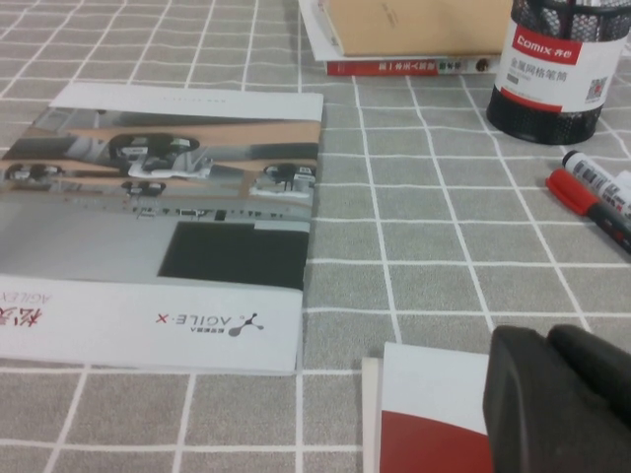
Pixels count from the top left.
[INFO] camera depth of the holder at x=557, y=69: 41.0 centimetres
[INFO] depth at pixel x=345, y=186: 39.5 centimetres
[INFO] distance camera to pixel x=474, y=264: 33.7 centimetres
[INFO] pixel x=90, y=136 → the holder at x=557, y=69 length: 33.1 centimetres
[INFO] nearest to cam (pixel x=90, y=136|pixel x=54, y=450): pixel x=54, y=450
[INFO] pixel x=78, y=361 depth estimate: 27.8 centimetres
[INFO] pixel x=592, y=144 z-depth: 44.3 centimetres
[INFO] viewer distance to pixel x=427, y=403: 25.9 centimetres
